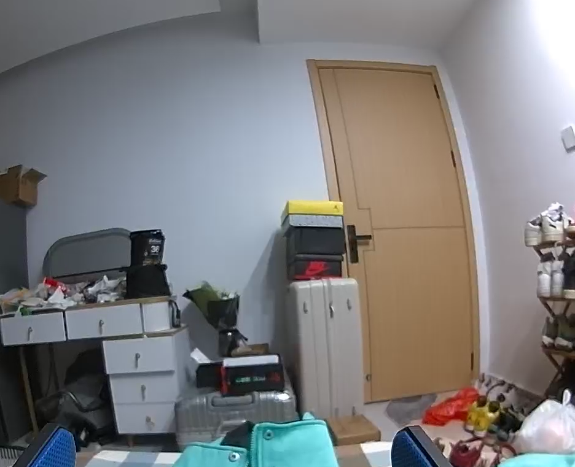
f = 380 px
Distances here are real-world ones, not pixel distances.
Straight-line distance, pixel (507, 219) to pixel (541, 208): 0.31 meters.
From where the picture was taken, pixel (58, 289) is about 1.54 meters away.
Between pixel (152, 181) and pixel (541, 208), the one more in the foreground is pixel (541, 208).
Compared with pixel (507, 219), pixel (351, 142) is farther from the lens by 0.30 meters.
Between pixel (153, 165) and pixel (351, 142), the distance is 1.10 meters.
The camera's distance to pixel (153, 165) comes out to 1.98 meters.
